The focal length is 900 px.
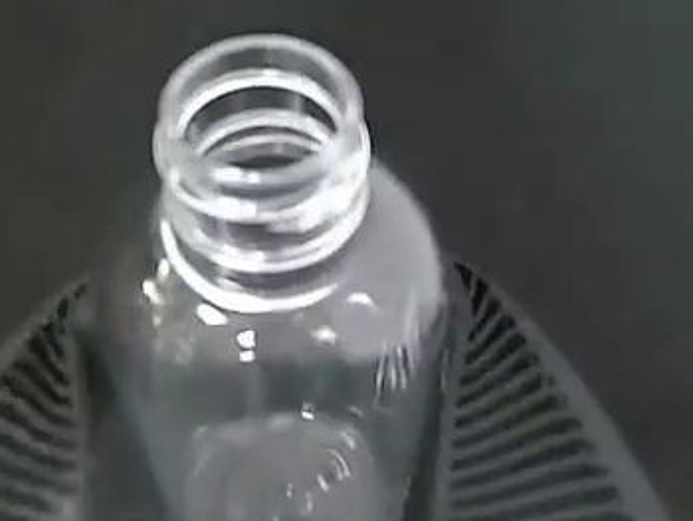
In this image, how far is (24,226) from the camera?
0.563 ft

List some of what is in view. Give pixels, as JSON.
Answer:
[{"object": "clear open-necked bottle", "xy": [272, 300]}]

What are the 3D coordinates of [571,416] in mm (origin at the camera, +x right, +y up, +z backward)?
(25, -17, -102)

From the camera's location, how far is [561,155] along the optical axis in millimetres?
201

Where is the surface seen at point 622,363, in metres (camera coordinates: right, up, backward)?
(0.059, -0.022, -0.197)

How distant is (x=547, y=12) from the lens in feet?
0.68

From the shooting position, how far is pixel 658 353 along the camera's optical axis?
0.20 meters

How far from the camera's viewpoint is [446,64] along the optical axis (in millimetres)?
198

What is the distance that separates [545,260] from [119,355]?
0.11 m

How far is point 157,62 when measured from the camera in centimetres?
18.4

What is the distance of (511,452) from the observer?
98 mm

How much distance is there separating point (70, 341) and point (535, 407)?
0.06m

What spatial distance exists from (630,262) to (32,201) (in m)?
0.13

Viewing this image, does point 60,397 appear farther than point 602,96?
No

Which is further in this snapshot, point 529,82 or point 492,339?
point 529,82

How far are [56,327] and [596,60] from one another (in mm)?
143

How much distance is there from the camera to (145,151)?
180 millimetres
